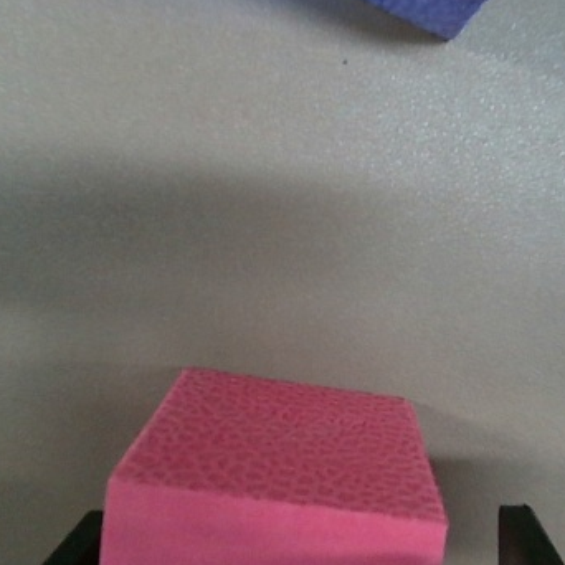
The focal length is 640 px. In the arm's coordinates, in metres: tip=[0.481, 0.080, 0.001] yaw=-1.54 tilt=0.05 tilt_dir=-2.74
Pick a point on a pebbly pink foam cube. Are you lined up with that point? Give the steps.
Pebbly pink foam cube: at (275, 537)
Spot straight below the gripper: (311, 516)
Gap right in the picture ≈ -0.003 m
Gap up in the picture ≈ 0.026 m (as if seen from straight overhead; perspective puts the point's pixel below the landing spot)
Picture right, in the arm's axes = (cos(yaw), sin(yaw)) = (cos(-1.54), sin(-1.54)) = (0.031, -1.000)
Picture up, in the arm's axes = (-sin(yaw), cos(yaw)) = (1.000, 0.031)
Move = gap right * picture right + gap up * picture up = -0.003 * (0.031, -1.000) + 0.026 * (1.000, 0.031) = (0.026, 0.004) m
New position = tip + move = (0.481, 0.080) + (0.026, 0.004) = (0.507, 0.084) m
Length of the move = sqrt(0.026^2 + 0.004^2) = 0.026 m
Lined up (within 0.02 m)? 0.026 >= 0.02, so no
